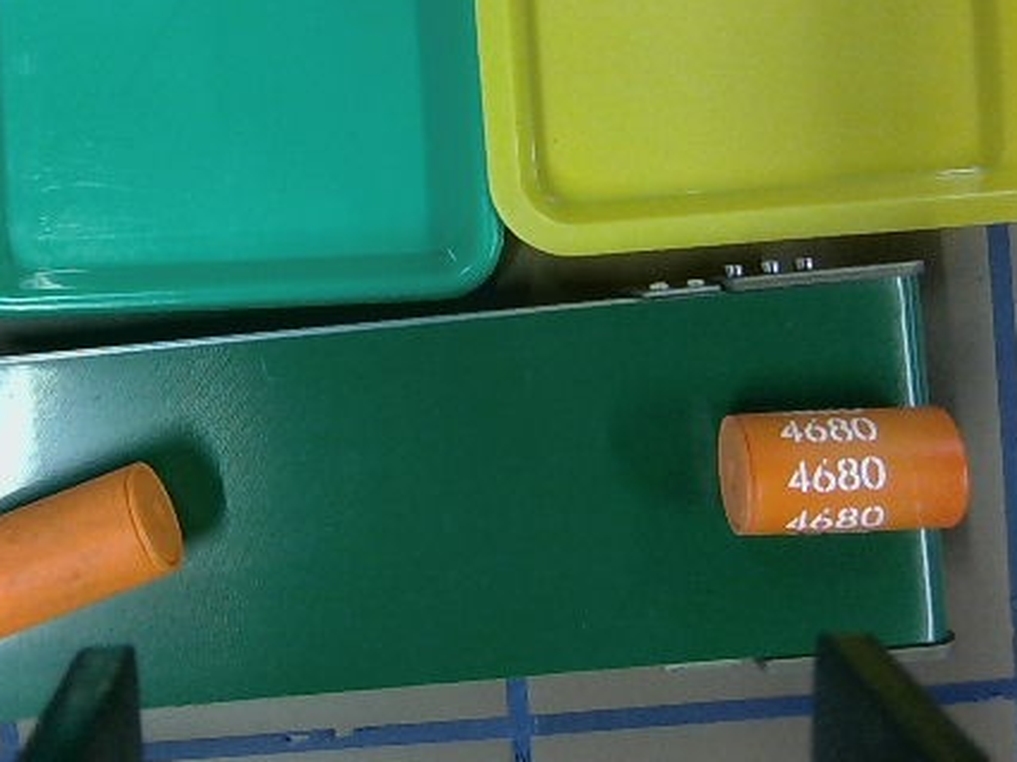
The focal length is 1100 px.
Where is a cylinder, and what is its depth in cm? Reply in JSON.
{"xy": [836, 469], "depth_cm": 42.9}
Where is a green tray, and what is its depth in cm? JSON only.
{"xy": [204, 44], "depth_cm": 52.0}
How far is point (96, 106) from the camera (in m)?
0.52
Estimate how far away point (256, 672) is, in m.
0.46
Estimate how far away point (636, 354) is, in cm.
45.1
